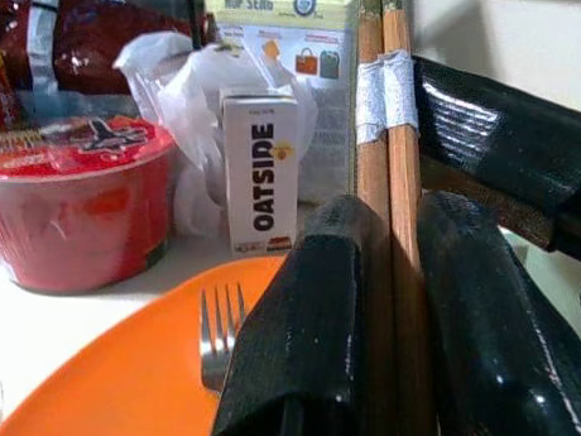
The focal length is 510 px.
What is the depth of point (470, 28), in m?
0.428
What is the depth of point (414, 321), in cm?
8.0
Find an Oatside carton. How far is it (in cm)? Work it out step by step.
Pixel: (259, 169)
Edges: (225, 172), (298, 170)
Size in pixels = sqrt((298 - 225)^2 + (172 - 170)^2) = 73 px
Actual size ≈ 4.7 cm
Depth = focal length * actual size / size in pixels = 510 * 4.7 / 73 = 32.8 cm
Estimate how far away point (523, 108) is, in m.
0.126
